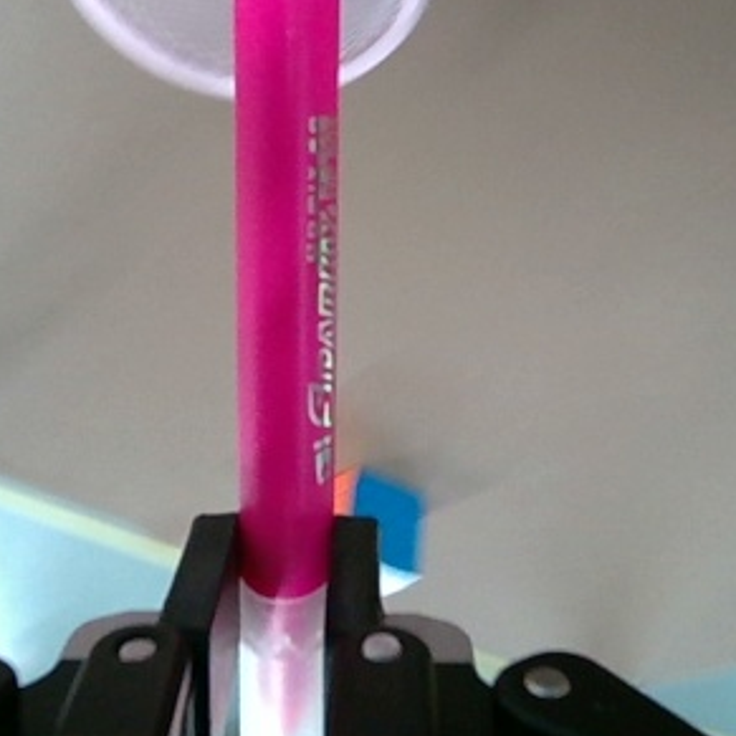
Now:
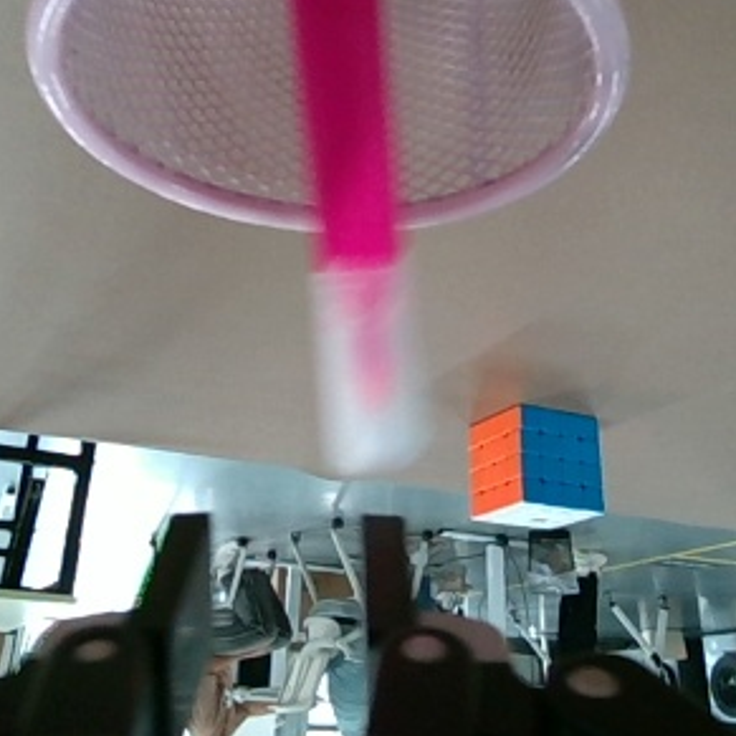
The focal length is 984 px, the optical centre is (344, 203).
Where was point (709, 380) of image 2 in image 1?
[526, 459]
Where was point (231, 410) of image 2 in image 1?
[85, 437]
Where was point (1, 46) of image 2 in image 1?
out of view
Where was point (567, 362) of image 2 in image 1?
[402, 418]
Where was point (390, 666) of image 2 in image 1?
on the gripper
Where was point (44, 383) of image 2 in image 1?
out of view
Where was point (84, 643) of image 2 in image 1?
on the gripper
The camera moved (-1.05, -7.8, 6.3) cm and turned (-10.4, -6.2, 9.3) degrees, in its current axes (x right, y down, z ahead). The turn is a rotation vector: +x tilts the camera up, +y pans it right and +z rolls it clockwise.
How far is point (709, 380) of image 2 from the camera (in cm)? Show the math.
Same point in image 1: (526, 459)
Lens distortion: small
With the camera's turn undone = (526, 459) rotated by (10.4, 6.2, -9.3) degrees = (657, 239)
Parallax in y = 239 − 380 = -141 px
Pixels from centre = 239 − 203 = 36 px
Depth = (focal length × move down − pixels from centre × move ahead) / parallax = (984 × (-7.8) − 36 × 6.3) / (-141) = (-7675.2 − 226.8) / (-141) = -7902 / (-141) = 56.0 cm
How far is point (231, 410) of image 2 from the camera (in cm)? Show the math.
Same point in image 1: (85, 437)
Lens distortion: small
With the camera's turn undone = (85, 437) rotated by (10.4, 6.2, -9.3) degrees = (226, 280)
Parallax in y = 280 − 410 = -130 px
Pixels from centre = 280 − 203 = 77 px
Depth = (focal length × move down − pixels from centre × move ahead) / parallax = (984 × (-7.8) − 77 × 6.3) / (-130) = (-7675.2 − 485.1) / (-130) = -8160.3 / (-130) = 62.8 cm
